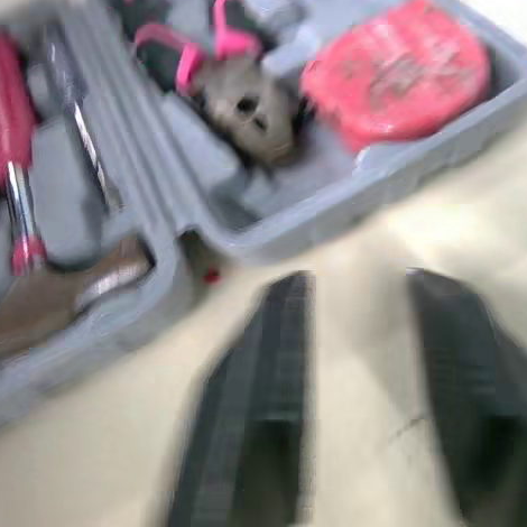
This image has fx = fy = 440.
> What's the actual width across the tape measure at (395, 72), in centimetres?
5.7
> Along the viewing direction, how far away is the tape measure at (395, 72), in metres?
0.151
